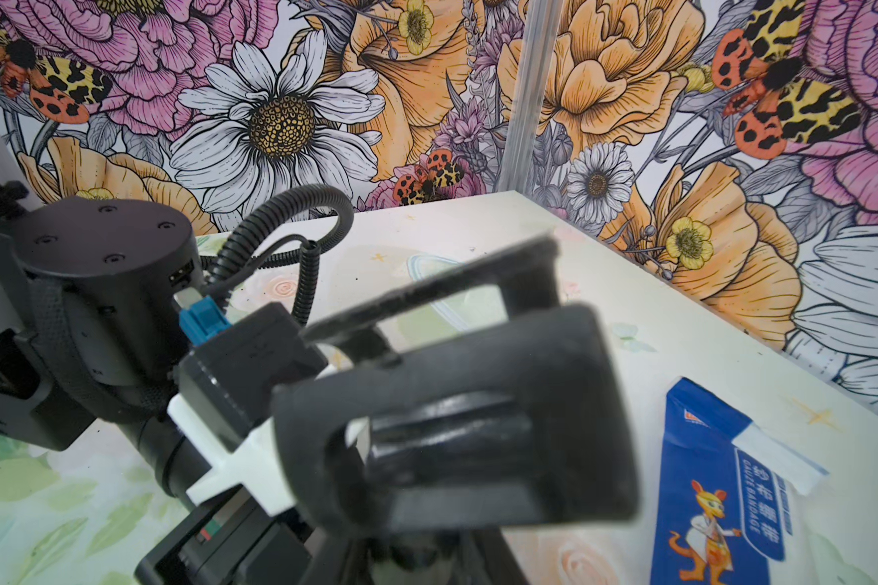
Does the robot need to move its hand up or down, as its camera sees things, to point at the blue bandage packet at [708, 494]?
Answer: down
Would the hand remain short of the blue bandage packet at [708, 494] following a 3 cm forward move along its axis? (Y/N)
Answer: Y
Test item: indicate whether the blue bandage packet at [708, 494] is located left or right of the gripper.
Answer: right
